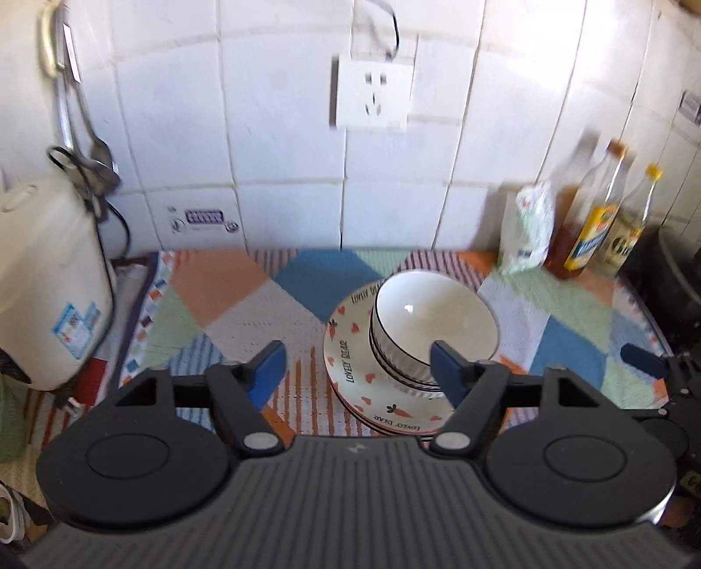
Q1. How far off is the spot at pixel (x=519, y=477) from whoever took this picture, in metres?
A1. 0.048

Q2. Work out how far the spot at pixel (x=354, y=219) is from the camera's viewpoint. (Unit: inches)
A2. 20.4

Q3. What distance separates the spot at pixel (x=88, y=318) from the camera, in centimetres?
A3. 31.7

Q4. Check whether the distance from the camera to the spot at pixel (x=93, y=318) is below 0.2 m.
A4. no

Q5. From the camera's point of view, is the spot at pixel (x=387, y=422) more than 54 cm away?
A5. no

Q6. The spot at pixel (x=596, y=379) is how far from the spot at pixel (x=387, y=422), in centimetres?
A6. 32.1

